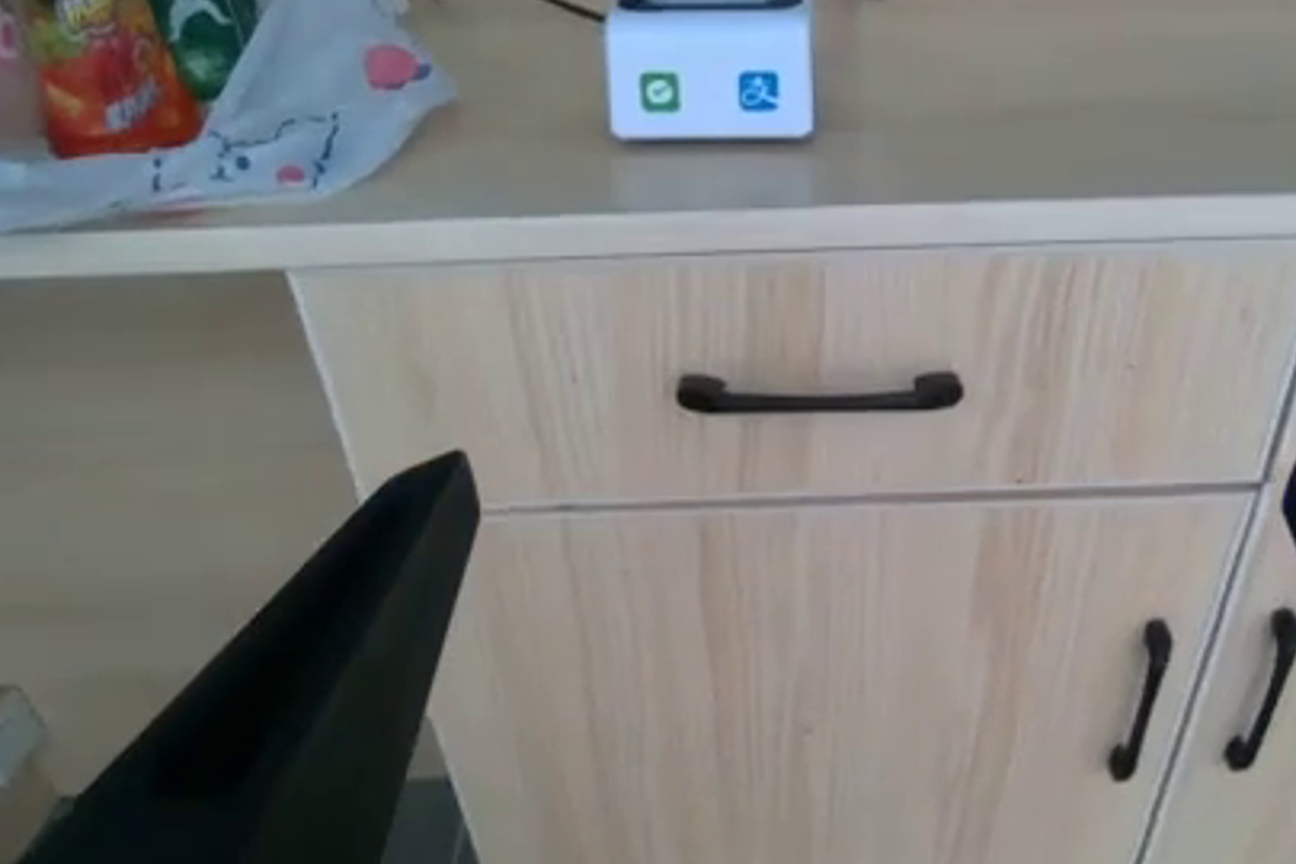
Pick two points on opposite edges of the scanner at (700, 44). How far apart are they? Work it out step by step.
Actual size ≈ 9.3 cm
Edges: (606, 44), (811, 44)
Size in pixels = 811 − 606 = 205 px
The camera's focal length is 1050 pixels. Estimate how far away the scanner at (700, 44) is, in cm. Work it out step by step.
Distance from the camera = focal length × actual size ÷ size in pixels = 1050 × 9.3 ÷ 205 = 47.6 cm
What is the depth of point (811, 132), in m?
0.501
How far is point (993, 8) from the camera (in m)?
0.731
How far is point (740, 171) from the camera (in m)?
0.479
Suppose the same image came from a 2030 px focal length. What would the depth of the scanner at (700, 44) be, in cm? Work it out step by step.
Distance from the camera = focal length × actual size ÷ size in pixels = 2030 × 9.3 ÷ 205 = 92.1 cm
